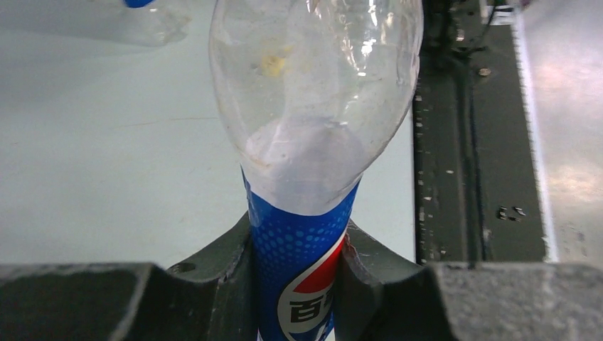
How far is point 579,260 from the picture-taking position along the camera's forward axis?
0.288 m

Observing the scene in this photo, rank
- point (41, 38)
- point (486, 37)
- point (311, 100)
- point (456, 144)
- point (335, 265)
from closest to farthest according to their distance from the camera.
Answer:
point (311, 100)
point (335, 265)
point (456, 144)
point (486, 37)
point (41, 38)

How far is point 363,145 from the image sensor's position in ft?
0.245

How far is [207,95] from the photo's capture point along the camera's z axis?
0.368m

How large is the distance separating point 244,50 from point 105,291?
0.057 metres

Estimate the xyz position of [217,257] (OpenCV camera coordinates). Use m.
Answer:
(-0.023, 0.023, 0.082)

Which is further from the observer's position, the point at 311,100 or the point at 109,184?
the point at 109,184

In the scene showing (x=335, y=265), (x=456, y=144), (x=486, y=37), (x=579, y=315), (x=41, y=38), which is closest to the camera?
(x=579, y=315)

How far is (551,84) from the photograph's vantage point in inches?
13.61

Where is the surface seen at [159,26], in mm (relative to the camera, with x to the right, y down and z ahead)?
(-191, -192, 403)

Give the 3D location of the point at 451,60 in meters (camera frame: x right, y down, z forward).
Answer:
(0.174, -0.130, 0.357)

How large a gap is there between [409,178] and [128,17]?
16.56 inches

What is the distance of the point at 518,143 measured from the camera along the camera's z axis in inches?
12.77

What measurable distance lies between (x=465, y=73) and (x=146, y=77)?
1.267ft

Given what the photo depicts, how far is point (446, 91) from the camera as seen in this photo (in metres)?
0.349

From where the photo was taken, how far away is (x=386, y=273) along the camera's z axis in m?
0.066

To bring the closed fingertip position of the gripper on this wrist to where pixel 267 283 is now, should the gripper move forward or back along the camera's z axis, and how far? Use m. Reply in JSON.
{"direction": "back", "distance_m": 0.057}

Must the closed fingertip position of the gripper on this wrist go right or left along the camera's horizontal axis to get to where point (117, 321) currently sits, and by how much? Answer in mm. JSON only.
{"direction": "left", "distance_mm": 21}

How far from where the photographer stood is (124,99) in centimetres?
37.3

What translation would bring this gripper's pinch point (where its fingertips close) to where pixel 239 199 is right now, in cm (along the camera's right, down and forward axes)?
(-6.6, 1.3, 17.9)

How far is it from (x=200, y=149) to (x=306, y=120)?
30.2 centimetres

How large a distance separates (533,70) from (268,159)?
0.409 meters

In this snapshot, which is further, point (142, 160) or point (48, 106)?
point (48, 106)

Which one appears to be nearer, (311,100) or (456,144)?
(311,100)

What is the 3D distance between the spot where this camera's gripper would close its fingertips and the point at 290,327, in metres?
0.060

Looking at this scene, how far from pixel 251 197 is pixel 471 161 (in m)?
0.308

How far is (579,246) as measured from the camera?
292 mm
